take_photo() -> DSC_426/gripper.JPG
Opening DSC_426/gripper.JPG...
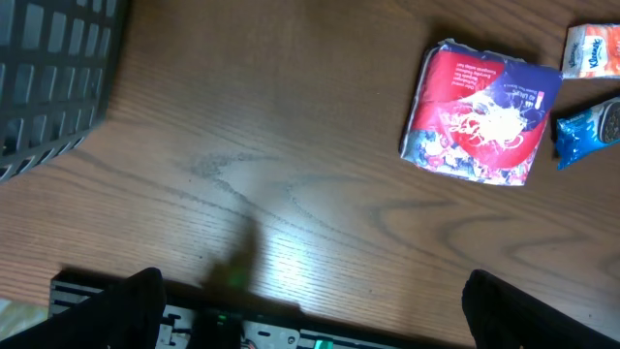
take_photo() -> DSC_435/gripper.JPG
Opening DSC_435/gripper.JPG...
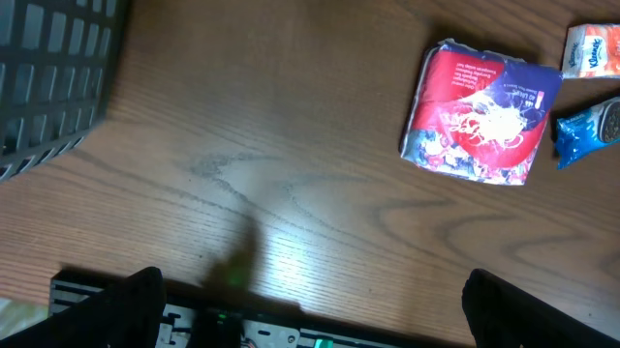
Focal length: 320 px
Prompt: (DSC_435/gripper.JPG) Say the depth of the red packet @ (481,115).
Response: 30.5 cm

